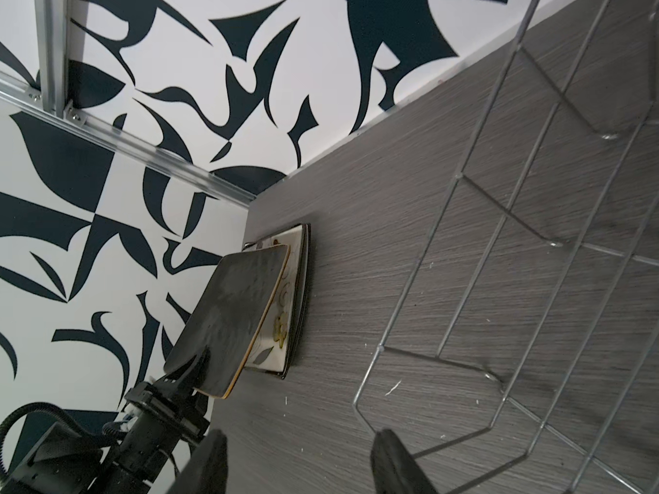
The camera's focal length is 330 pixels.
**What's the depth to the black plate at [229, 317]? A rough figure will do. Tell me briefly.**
The range from the camera to the black plate at [229, 317] is 44 cm.

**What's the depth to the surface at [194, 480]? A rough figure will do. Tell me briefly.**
The range from the camera to the surface at [194, 480] is 7 cm.

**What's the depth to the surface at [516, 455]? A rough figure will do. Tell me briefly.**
The range from the camera to the surface at [516, 455] is 24 cm.

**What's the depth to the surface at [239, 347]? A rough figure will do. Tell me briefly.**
The range from the camera to the surface at [239, 347] is 39 cm.

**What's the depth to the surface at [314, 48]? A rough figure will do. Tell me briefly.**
The range from the camera to the surface at [314, 48] is 44 cm.

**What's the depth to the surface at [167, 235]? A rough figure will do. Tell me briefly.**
The range from the camera to the surface at [167, 235] is 68 cm.

